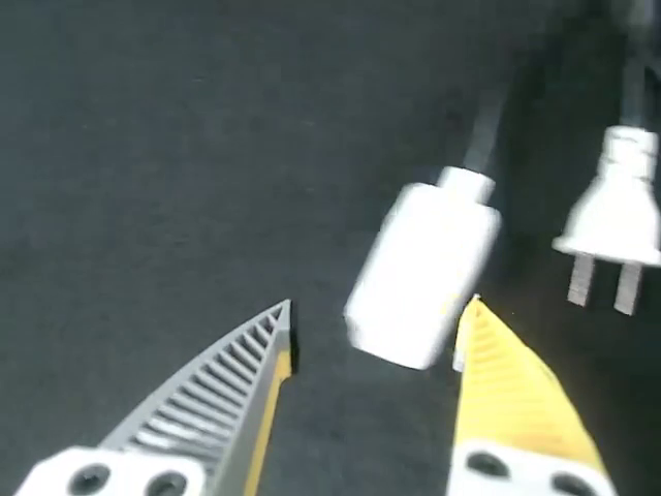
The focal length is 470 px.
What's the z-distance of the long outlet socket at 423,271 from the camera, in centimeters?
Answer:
12.7 centimeters.
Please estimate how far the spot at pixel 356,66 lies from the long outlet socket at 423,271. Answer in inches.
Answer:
3.0 inches.
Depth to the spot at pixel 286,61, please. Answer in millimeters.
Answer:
167 millimeters.
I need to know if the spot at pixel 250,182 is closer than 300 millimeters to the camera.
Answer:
Yes.
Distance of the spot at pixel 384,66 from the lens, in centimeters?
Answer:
15.8 centimeters.
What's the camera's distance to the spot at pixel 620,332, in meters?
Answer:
0.143 meters.
